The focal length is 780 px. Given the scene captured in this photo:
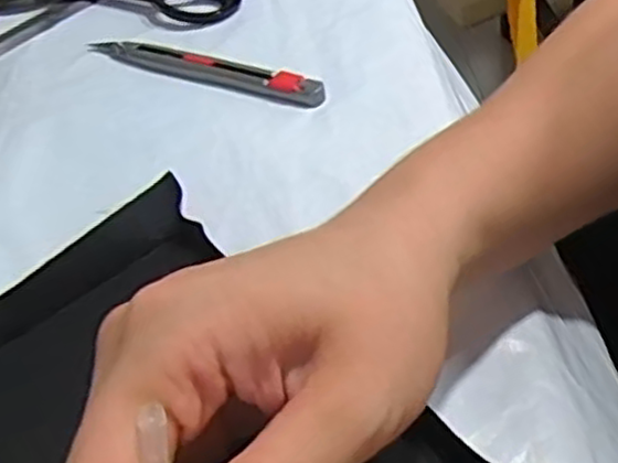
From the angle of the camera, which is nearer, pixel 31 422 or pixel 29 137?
pixel 31 422

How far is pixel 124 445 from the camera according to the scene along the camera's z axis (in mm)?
173

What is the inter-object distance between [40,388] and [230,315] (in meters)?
0.13

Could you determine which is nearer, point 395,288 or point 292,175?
point 395,288

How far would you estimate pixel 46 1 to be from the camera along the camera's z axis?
21.37 inches

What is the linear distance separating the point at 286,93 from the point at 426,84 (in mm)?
77

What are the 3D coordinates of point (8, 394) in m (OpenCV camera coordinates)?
(-0.099, 0.054, 0.287)

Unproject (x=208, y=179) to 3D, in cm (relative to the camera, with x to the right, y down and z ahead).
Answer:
(-4.8, -2.6, 39.2)

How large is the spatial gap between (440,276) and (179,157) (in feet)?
0.72

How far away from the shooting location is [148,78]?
465mm

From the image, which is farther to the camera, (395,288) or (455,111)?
(455,111)

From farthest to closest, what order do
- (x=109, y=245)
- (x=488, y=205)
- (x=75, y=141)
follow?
(x=75, y=141) → (x=109, y=245) → (x=488, y=205)

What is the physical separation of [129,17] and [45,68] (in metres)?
0.07

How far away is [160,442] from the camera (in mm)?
175

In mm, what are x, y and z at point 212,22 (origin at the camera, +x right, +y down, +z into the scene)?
(-60, -133, 503)

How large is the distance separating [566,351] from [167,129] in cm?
23.4

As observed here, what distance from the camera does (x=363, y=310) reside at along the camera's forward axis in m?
0.19

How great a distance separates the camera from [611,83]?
30.4 centimetres

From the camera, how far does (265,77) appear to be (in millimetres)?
435

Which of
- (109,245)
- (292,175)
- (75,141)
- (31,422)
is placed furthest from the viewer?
(75,141)

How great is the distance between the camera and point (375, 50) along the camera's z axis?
452 millimetres

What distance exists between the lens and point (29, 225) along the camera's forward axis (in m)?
0.38
